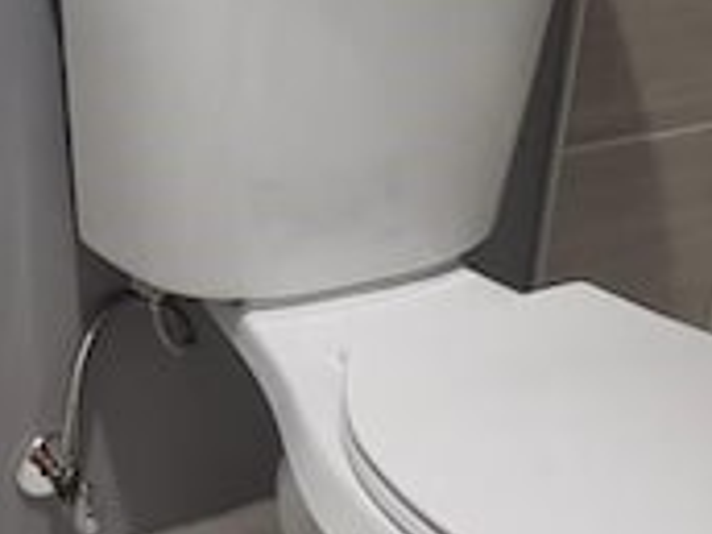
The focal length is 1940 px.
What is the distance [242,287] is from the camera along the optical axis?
1454 millimetres

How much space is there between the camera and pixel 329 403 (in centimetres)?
137

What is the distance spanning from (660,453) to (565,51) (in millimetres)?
556

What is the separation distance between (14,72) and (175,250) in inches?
7.3

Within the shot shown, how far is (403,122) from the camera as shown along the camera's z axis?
4.77 ft

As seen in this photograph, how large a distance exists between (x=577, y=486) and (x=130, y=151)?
42 centimetres

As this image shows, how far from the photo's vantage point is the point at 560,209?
1818mm

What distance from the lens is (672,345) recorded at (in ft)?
4.67

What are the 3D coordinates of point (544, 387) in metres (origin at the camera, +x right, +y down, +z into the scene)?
(0.12, 0.08, 1.34)

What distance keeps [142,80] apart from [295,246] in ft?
0.56

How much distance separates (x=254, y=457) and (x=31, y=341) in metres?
0.29

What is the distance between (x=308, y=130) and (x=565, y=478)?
324mm

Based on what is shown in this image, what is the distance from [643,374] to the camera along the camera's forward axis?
137 centimetres

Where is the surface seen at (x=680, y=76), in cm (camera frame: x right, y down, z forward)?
(29, -17, 182)

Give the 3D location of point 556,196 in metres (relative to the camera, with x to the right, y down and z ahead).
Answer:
(0.18, -0.06, 1.81)

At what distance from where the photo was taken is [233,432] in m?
1.76

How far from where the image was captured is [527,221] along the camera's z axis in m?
1.82

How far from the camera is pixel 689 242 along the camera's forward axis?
1935 millimetres
